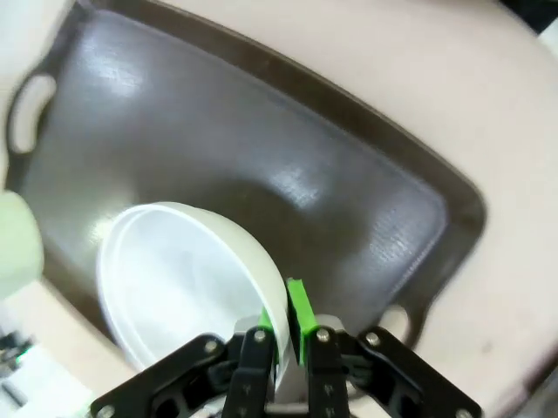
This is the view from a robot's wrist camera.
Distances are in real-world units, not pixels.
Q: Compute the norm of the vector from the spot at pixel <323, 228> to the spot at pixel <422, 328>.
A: About 10.1 cm.
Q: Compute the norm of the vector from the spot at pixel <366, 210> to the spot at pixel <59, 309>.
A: About 35.0 cm.
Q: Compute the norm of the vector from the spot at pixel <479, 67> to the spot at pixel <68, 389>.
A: About 70.8 cm.
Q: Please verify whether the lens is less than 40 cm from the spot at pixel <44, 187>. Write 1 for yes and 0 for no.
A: 1
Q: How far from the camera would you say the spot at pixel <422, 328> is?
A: I'd say 19.7 cm.
